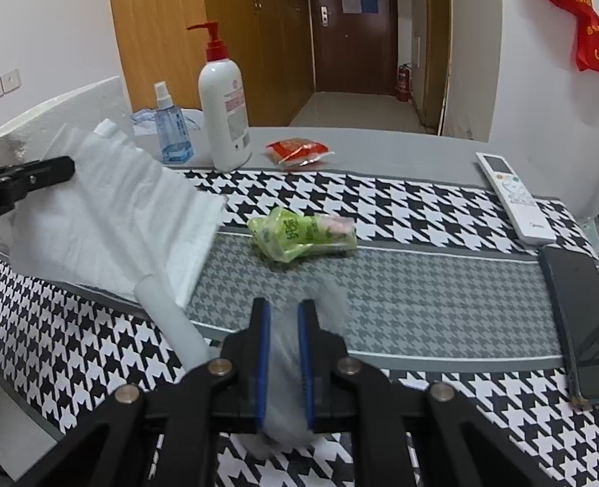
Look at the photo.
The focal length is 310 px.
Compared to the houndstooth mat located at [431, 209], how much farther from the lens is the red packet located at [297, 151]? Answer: approximately 0.065 m
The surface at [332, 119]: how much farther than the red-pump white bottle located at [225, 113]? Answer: approximately 2.338 m
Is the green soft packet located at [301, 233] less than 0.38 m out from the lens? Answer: yep
